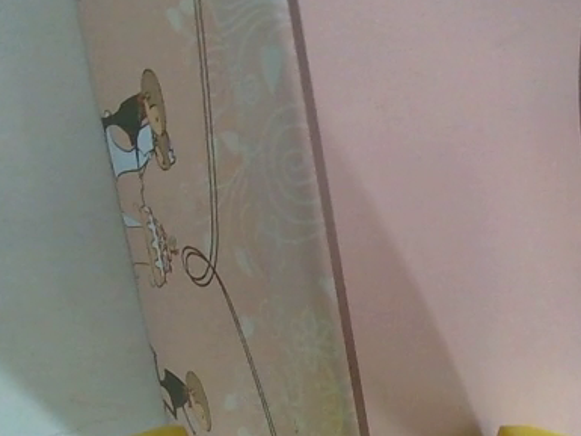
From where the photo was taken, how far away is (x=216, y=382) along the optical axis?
10.9 cm

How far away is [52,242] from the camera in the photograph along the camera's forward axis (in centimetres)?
13.6

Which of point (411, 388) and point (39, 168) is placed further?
point (39, 168)

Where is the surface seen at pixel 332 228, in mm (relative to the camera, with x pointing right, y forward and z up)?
(5, 75, -1)

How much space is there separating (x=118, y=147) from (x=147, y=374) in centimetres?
5.6

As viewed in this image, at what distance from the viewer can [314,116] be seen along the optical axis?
2.92 inches

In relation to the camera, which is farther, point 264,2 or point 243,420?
point 243,420

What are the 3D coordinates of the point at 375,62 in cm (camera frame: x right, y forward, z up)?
(1.1, 7.9, 2.1)

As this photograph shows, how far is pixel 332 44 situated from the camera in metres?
0.08

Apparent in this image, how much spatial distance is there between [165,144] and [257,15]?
0.129ft

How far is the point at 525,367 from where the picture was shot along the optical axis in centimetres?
9.4

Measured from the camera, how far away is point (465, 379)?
0.284 feet

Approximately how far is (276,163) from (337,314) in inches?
0.82

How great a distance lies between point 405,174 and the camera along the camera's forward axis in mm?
81

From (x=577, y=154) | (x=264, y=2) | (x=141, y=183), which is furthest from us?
(x=141, y=183)

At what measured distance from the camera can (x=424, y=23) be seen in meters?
0.08

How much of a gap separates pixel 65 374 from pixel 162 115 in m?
0.07

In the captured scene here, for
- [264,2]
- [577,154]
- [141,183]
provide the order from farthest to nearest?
[141,183], [577,154], [264,2]

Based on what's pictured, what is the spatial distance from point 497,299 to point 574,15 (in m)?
0.05

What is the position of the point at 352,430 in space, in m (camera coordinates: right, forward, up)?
(0.008, 0.076, -0.028)

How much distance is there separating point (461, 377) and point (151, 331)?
0.08m

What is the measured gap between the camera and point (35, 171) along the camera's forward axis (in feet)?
0.44

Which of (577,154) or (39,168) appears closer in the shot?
(577,154)
